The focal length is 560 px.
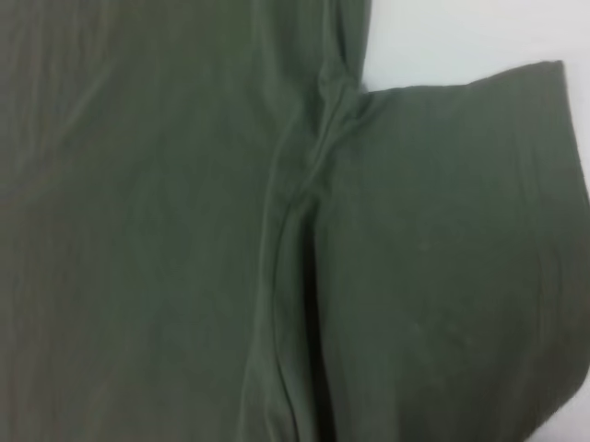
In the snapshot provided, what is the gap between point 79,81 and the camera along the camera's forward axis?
376mm

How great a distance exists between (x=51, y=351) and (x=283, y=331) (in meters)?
0.166

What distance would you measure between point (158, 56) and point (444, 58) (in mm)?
180

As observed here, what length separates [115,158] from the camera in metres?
0.340

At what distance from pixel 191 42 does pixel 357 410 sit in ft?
0.735

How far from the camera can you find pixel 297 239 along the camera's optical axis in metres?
0.257

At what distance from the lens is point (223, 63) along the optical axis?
1.018 feet

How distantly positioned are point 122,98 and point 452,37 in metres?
0.205

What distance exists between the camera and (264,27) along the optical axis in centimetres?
30.1

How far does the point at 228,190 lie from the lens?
0.288 m

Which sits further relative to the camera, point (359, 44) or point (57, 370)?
point (57, 370)

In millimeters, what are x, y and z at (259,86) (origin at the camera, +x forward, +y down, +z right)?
(293, -71, -22)

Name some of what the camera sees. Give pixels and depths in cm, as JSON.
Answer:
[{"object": "shirt", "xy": [184, 230], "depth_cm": 29.9}]

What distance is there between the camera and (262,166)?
279mm

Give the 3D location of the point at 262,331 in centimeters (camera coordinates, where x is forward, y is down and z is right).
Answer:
(25.9, 5.1, -1.8)

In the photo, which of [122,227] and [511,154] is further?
[122,227]

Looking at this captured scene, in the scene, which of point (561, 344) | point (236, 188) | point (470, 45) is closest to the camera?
point (561, 344)

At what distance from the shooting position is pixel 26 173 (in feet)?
1.268
